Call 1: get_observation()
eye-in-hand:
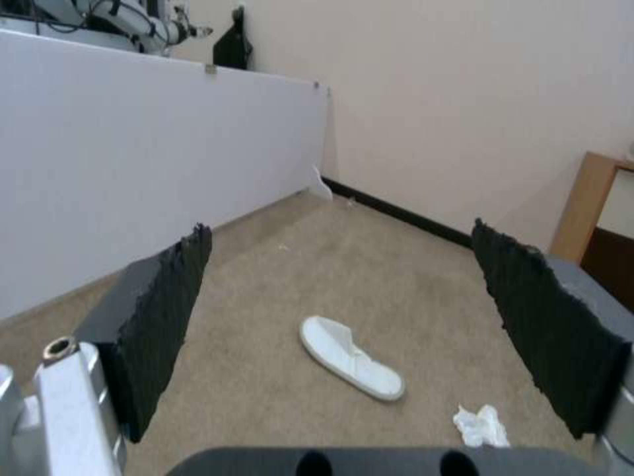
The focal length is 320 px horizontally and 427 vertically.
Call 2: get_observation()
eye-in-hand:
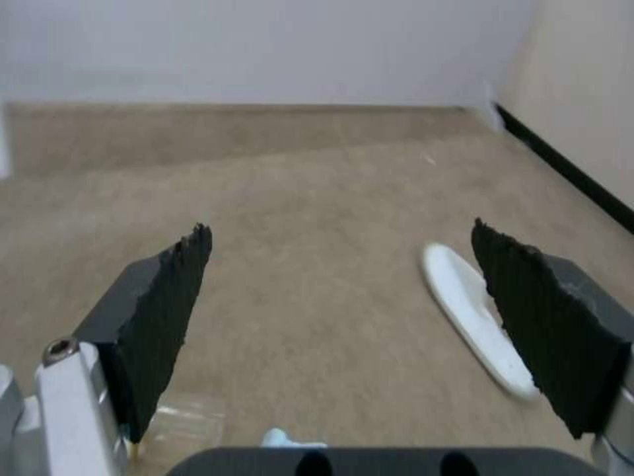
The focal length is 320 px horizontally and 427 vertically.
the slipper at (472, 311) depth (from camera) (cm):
58.2
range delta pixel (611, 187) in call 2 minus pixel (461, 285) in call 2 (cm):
54.6
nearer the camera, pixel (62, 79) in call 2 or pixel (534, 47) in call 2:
pixel (62, 79) in call 2
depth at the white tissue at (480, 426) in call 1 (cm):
66.0
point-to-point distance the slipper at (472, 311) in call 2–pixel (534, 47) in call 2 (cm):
115.1
